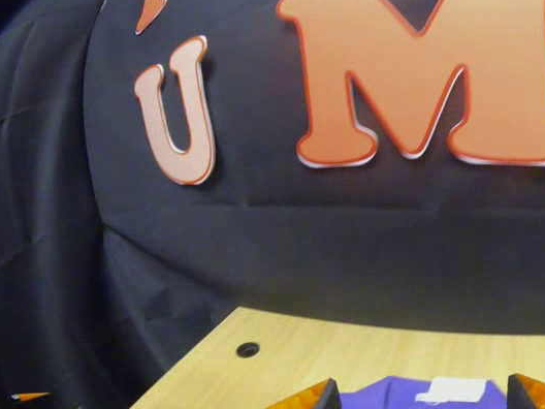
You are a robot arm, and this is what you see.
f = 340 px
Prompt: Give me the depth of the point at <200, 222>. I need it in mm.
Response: The point at <200, 222> sits about 677 mm away.

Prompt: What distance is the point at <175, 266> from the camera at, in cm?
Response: Roughly 82.8 cm from the viewpoint.

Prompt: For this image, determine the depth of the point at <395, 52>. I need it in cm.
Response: It's about 32.3 cm away.

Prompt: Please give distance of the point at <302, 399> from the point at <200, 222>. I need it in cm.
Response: Close to 58.1 cm.

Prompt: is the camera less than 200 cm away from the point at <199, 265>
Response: yes

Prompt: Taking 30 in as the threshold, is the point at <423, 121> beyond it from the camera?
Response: no

